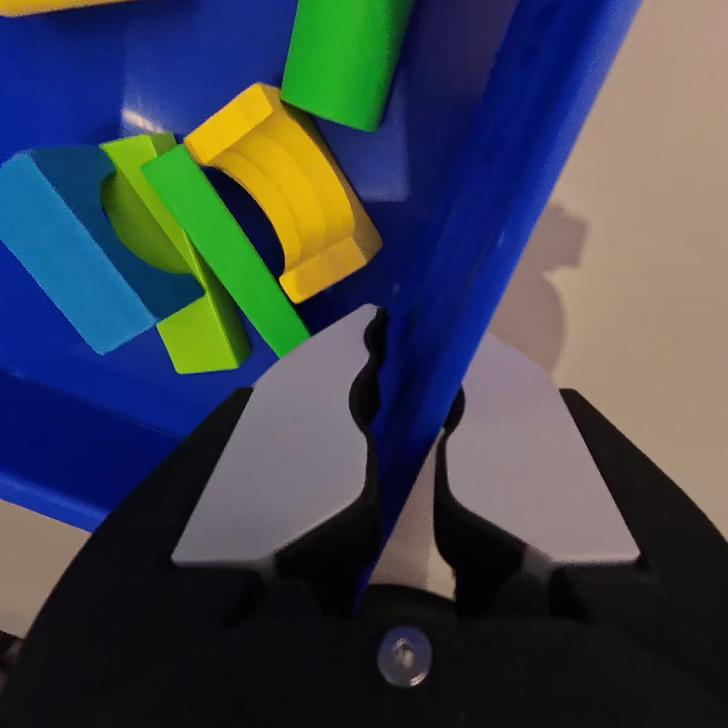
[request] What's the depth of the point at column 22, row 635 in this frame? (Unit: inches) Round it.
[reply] Looks like 15 inches.
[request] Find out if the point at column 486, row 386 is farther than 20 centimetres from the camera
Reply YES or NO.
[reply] NO
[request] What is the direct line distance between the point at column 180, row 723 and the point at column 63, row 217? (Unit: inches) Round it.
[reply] I get 6 inches.
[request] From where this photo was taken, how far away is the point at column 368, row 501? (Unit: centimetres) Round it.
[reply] Close to 7 centimetres.
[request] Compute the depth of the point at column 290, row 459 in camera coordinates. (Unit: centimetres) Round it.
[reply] It's roughly 8 centimetres from the lens.
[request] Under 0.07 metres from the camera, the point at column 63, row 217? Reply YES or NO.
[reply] NO
